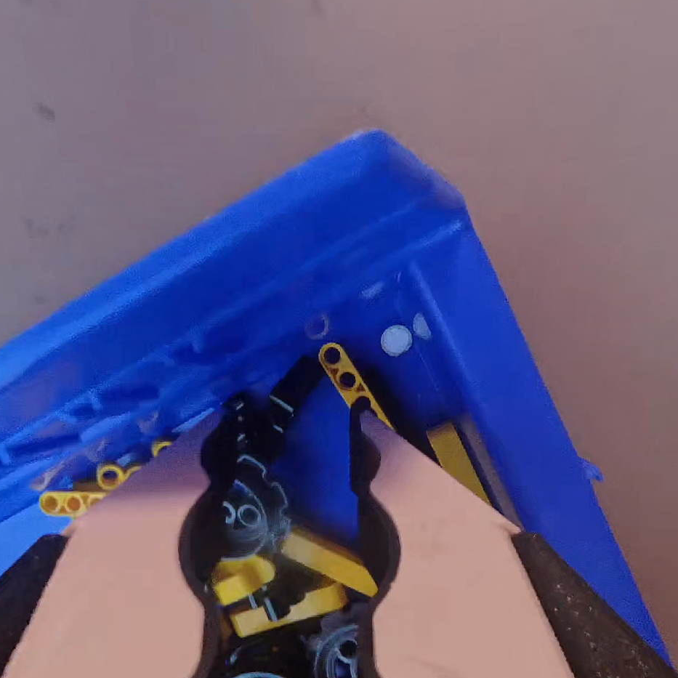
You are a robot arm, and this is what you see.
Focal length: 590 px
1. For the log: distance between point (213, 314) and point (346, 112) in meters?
0.10 m
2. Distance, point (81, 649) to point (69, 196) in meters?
0.16 m
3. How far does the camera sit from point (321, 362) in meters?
0.17 m
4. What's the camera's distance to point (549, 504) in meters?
0.12 m
